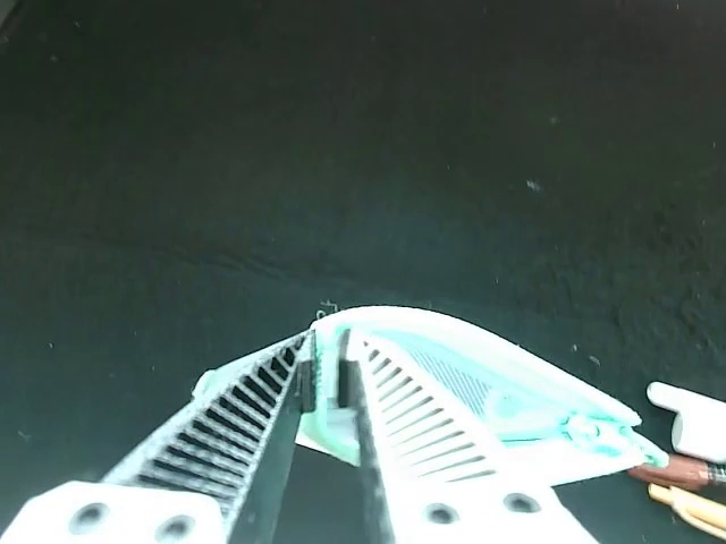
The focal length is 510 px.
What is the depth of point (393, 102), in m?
0.308
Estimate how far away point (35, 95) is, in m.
0.340
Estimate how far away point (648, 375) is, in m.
0.277
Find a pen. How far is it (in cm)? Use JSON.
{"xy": [697, 510], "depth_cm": 26.2}
